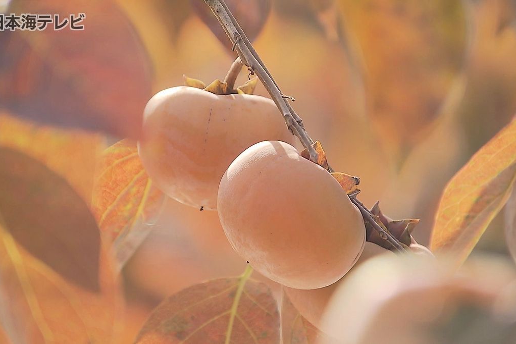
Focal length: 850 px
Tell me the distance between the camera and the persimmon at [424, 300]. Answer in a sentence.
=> From the viewpoint of this photo, the persimmon at [424, 300] is 31.2cm away.
